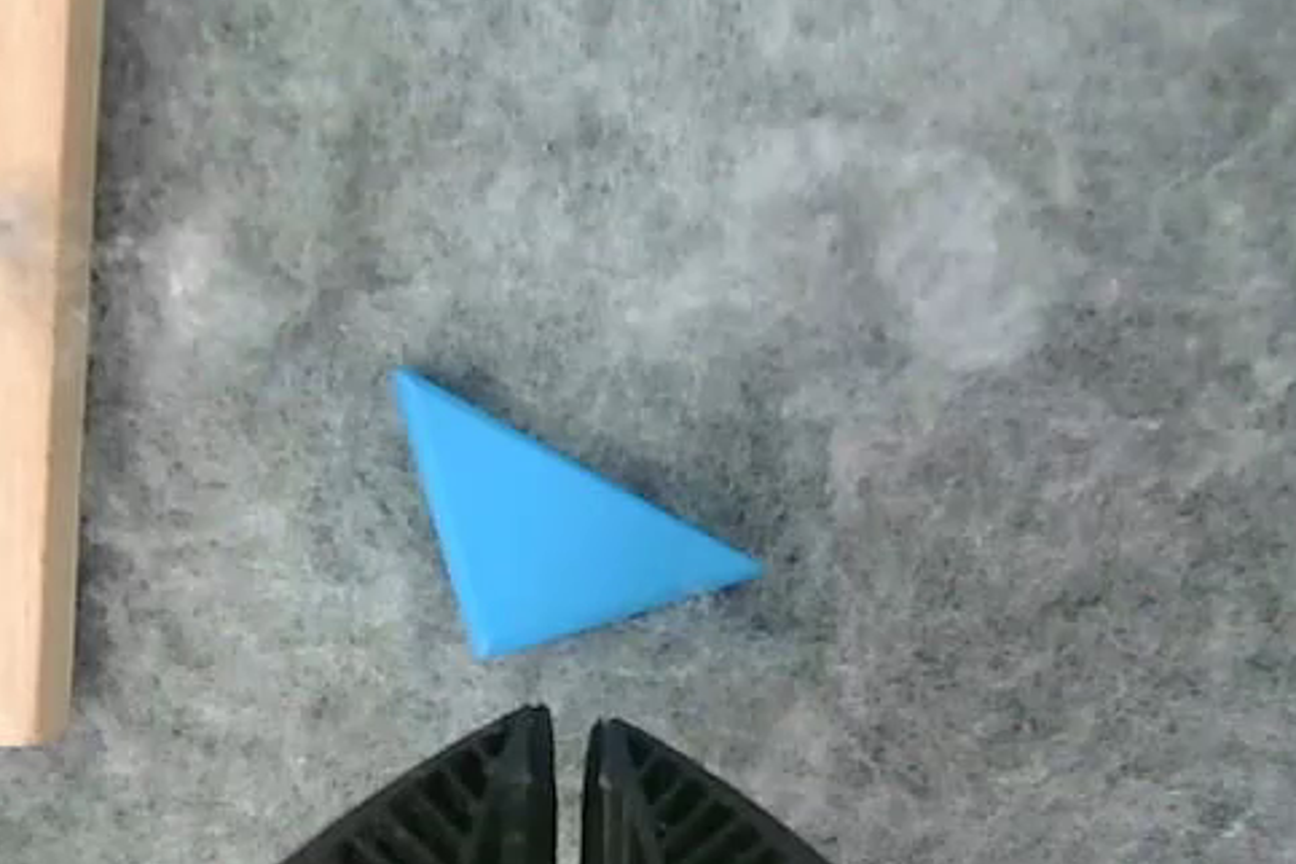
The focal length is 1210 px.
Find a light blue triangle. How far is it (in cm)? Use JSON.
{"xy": [548, 551], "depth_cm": 13.6}
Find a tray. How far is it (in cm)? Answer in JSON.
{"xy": [36, 452], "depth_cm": 13.2}
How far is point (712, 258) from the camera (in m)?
0.14
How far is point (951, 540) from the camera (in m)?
0.15
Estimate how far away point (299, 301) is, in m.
0.14
